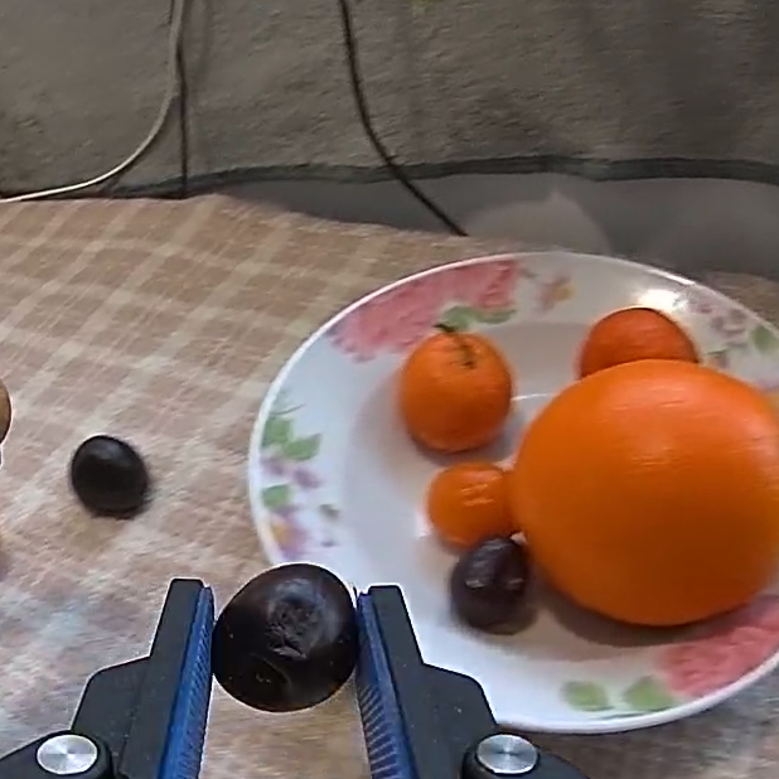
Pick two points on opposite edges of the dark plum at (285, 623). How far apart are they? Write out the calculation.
Physical size ≈ 2.3 cm
Edges: (285, 566), (285, 712)
Apparent size = 712 − 566 = 146 px
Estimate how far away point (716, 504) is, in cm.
14.7
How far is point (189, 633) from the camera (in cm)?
10.4
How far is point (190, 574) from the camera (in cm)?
23.6
